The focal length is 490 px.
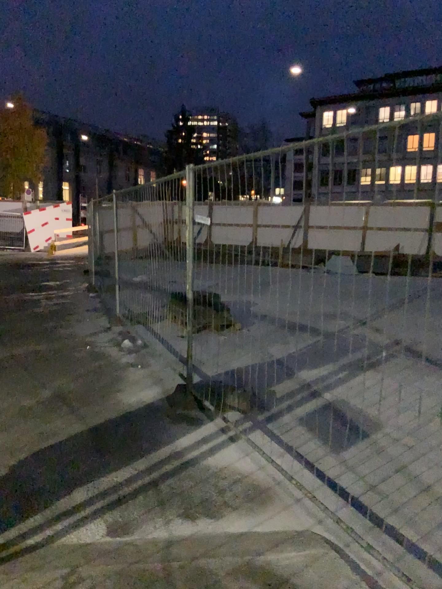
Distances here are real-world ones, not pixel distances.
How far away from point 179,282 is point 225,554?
269 centimetres

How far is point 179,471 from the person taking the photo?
3000 millimetres

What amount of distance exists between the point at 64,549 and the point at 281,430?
1760 mm

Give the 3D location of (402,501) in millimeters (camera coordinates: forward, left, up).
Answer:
(2709, -1012, -1183)

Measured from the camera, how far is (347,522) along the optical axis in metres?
2.47

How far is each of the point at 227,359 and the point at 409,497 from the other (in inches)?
54.4

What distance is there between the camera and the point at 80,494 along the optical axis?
274 cm

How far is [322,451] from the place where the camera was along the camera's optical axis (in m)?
3.32

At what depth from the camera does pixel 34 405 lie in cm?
400

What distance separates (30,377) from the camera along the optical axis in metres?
4.65

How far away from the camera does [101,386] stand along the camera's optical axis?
14.4 feet

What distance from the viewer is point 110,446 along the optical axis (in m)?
3.31

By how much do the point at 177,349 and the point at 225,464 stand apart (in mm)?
1527

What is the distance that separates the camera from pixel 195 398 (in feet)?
13.1

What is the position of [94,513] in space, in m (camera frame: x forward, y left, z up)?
(2.57, 0.66, -1.18)

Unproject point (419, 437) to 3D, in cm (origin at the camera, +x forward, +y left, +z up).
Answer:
(347, -141, -106)

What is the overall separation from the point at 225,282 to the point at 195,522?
1543 mm
